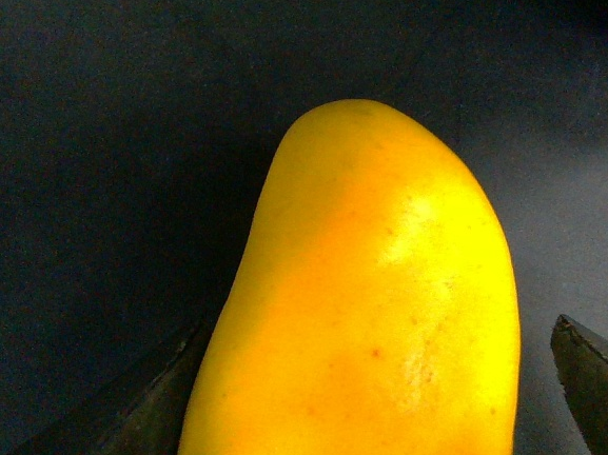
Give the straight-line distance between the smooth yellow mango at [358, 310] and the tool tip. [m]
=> 0.034 meters
